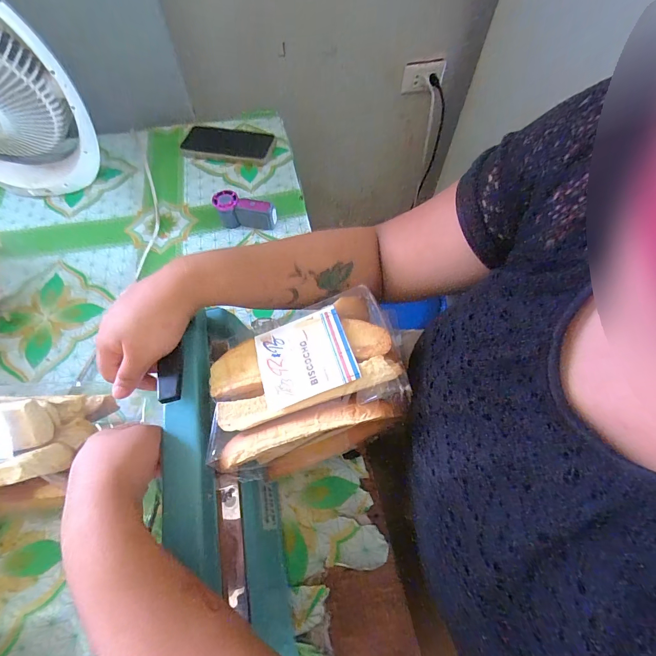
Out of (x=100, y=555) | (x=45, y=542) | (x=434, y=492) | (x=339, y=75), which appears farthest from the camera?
(x=339, y=75)

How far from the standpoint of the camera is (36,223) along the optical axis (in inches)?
22.43

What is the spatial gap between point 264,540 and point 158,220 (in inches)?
19.23

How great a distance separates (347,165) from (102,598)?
4.058 feet

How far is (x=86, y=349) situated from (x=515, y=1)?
107.1 cm

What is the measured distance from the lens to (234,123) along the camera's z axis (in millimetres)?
676

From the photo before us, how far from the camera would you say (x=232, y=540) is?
1.124 feet

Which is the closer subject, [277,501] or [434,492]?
[434,492]

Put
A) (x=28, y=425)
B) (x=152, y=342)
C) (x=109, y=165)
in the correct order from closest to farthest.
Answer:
1. (x=152, y=342)
2. (x=28, y=425)
3. (x=109, y=165)

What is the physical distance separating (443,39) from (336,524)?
3.685 ft

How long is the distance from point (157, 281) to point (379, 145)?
106.9 centimetres

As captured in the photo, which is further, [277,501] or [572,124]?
[277,501]

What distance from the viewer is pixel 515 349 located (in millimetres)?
213

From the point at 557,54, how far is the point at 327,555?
119.4 cm

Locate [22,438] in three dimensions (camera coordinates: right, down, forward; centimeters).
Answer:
(-27.6, 10.0, 31.7)

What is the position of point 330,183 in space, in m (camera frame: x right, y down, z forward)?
(0.008, -0.515, 1.251)

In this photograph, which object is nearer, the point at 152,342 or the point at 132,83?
the point at 152,342

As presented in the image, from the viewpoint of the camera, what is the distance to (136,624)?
0.172 meters

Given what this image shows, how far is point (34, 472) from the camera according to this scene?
299mm

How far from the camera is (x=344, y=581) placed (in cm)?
32.6

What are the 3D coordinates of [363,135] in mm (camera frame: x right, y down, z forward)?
(110, -597, 1089)

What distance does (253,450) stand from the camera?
0.264m

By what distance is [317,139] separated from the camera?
108.7 centimetres
